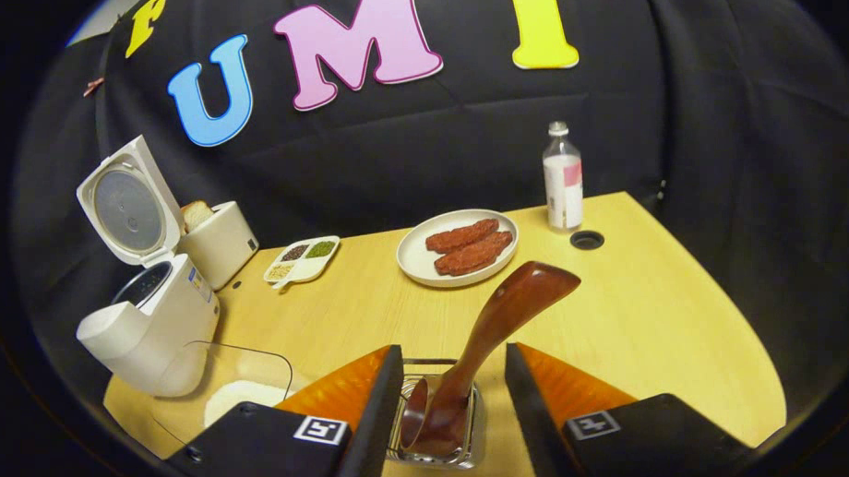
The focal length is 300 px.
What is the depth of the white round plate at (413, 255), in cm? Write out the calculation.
Physical span ≈ 20.1 cm
Edges: (398, 265), (518, 231)
Apparent span = √((518 - 398)² + (265 - 231)²) = 125 px
Distance from the camera = focal length · physical span / apparent span = 300 · 20.1 / 125 = 48.2 cm
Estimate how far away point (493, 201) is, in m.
0.698
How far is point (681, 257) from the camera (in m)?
0.313
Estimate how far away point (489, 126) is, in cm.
60.8
